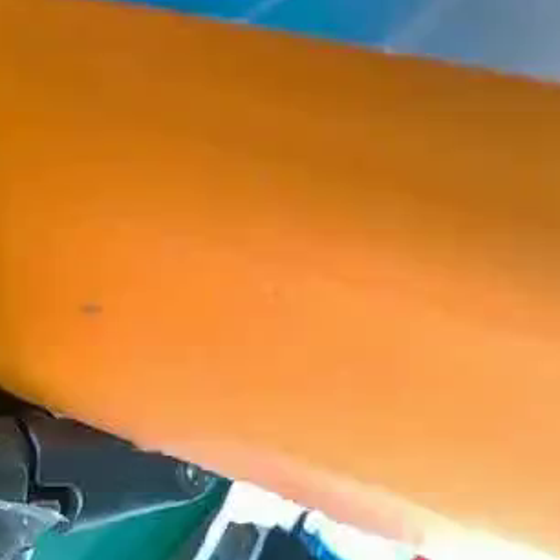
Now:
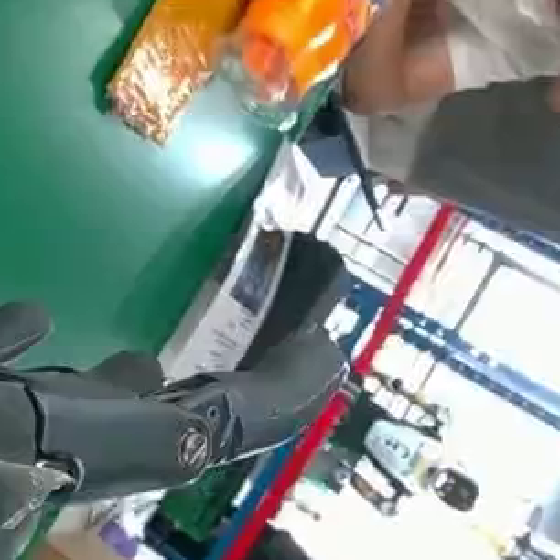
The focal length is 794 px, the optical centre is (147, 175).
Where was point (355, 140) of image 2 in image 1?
hidden
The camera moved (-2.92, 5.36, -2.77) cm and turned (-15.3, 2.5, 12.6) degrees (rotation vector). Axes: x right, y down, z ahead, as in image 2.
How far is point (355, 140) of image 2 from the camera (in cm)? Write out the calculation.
Match in image 1: hidden, so can't triangulate
Estimated depth ≈ 101.2 cm
